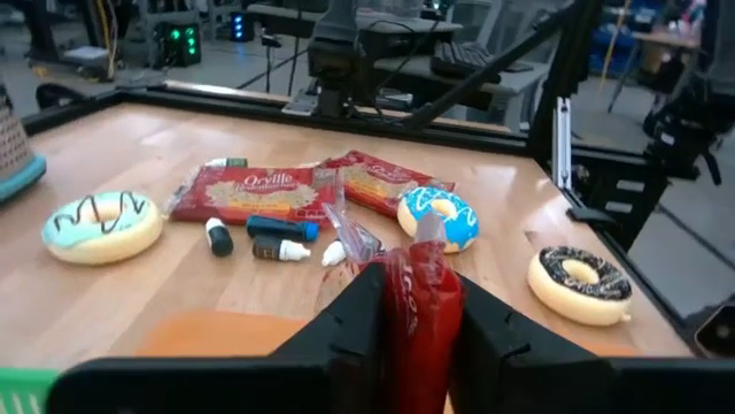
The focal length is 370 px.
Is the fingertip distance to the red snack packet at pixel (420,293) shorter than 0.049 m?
Yep.

